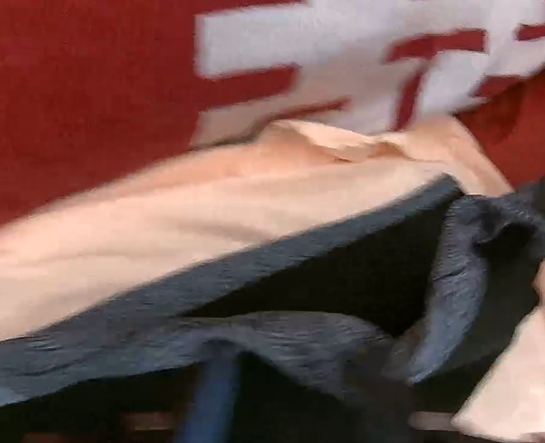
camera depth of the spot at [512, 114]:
30 centimetres.
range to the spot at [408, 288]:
22 centimetres.
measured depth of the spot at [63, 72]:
13 centimetres.
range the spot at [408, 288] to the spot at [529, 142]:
21 centimetres.
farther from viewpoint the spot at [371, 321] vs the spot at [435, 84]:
The spot at [435, 84].
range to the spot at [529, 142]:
29 centimetres.
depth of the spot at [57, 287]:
18 centimetres.
